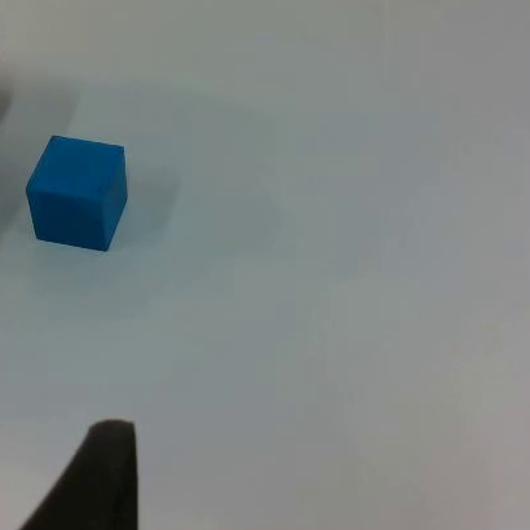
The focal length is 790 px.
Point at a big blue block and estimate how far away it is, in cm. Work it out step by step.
Location: (75, 189)
Edge pixels: (68, 243), (85, 141)
Size in the image = √((85 - 68)² + (243 - 141)²) = 103 px
Real size ≈ 6.6 cm
Distance = focal length × real size / size in the image = 790 × 6.6 / 103 = 50.6 cm
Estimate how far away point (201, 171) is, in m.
0.557
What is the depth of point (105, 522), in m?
0.083
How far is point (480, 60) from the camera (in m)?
0.638
